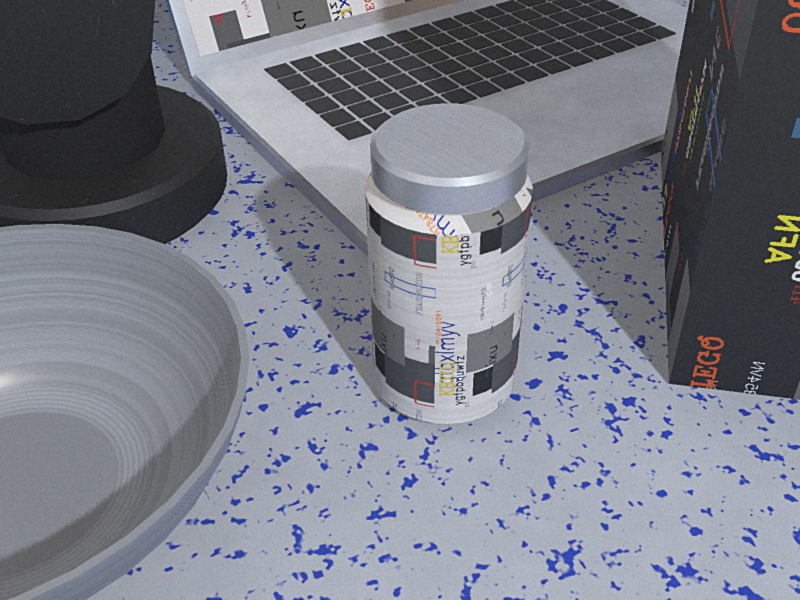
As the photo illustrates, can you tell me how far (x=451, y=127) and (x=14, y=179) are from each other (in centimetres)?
25.4

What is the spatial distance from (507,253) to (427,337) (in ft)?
0.148

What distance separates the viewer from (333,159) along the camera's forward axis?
53.3cm

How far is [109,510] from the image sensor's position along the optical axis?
35.4cm

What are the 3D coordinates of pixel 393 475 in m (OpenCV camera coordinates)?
(-0.003, 0.069, 0.371)

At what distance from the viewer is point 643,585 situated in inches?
13.03

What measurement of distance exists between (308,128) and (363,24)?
0.148m

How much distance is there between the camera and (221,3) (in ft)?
2.034

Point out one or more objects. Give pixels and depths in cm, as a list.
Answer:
- laptop (429, 53): 63.6 cm

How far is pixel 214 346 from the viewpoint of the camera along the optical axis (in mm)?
371

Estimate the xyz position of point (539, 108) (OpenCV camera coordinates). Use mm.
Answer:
(85, -117, 576)

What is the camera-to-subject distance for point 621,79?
0.604 metres

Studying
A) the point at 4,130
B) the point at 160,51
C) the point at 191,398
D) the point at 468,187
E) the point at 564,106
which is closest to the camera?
the point at 468,187

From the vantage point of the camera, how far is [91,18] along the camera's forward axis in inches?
16.15

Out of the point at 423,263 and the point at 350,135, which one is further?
the point at 350,135

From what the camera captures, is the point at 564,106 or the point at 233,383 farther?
the point at 564,106

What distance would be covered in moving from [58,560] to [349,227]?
21.9cm

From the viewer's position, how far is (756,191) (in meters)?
0.341
